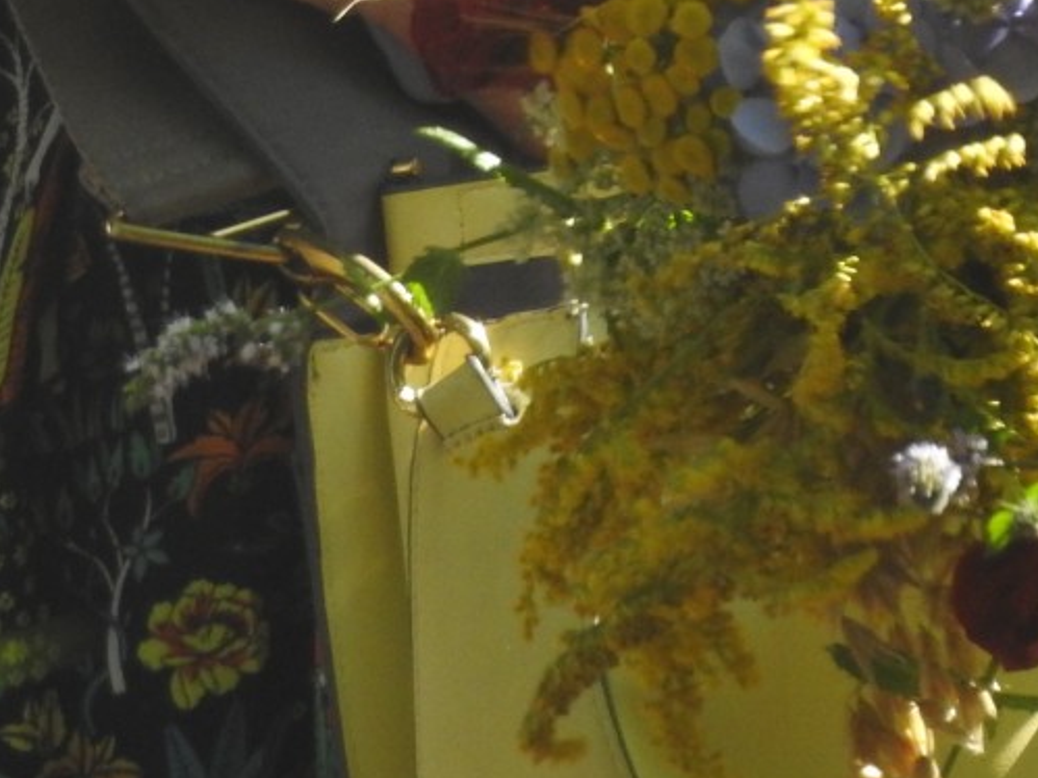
The gold buckle at [304, 271] is less than 170 centimeters from camera, true? Return a boolean.
True
camera to the surface at [150, 144] distance pls
Report lengths in centimeters. Just the number.
119
depth of the surface at [194, 772]
Report lengths in centimeters. Just the number.
122
please estimate depth for the surface at [15, 298]
Report lengths in centimeters. Just the number.
125
